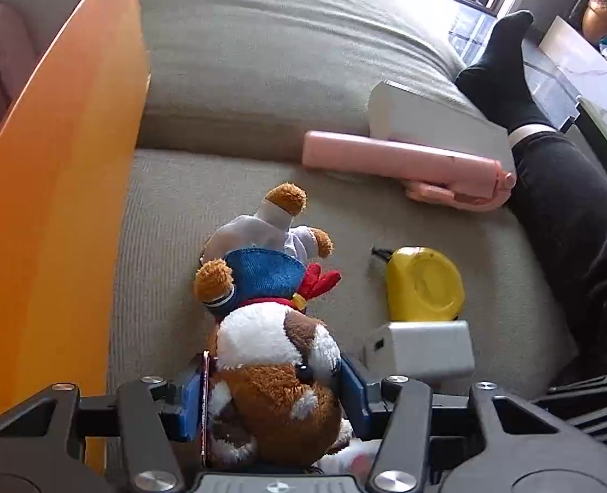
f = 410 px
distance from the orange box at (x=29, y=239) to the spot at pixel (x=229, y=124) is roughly 220 millimeters
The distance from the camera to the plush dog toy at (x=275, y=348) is 128 millimeters.
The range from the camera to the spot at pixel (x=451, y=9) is 2139 millimeters.
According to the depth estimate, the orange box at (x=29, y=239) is 109 millimeters from the camera.
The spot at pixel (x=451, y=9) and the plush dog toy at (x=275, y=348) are 2684 millimeters apart.
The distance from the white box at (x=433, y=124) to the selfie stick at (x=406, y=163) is 56 millimeters.
